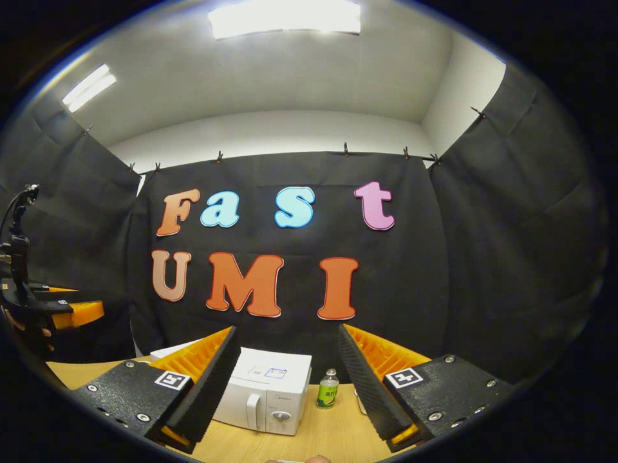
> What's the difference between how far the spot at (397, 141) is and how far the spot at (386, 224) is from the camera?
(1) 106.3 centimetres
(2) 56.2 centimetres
1
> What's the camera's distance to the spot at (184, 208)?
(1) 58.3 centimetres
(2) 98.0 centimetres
2
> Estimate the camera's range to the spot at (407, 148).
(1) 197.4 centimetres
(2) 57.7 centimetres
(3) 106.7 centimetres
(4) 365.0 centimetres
3
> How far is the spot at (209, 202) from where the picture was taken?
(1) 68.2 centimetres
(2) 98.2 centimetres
2
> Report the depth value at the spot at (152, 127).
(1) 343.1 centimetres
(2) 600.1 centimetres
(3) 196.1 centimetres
3
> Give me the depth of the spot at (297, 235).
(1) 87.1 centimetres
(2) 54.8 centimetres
1
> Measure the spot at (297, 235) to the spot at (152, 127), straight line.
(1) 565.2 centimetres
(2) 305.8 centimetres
2
